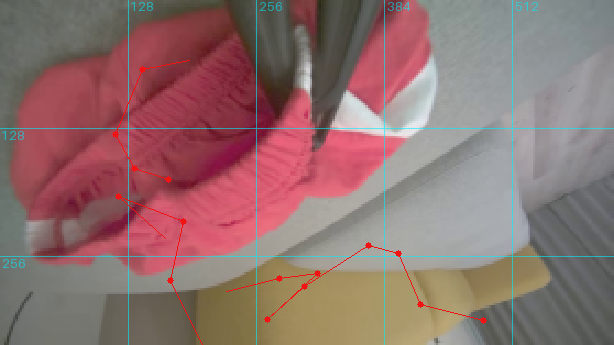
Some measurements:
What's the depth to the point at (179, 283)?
approx. 0.403 m
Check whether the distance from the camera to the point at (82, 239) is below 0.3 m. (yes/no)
yes
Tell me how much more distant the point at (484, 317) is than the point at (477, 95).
approx. 2.315 m
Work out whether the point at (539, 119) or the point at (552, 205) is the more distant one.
the point at (552, 205)
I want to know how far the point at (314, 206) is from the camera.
approx. 0.282 m
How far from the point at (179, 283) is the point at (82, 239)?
approx. 0.337 m
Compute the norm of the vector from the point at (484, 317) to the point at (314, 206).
approx. 3.413 m
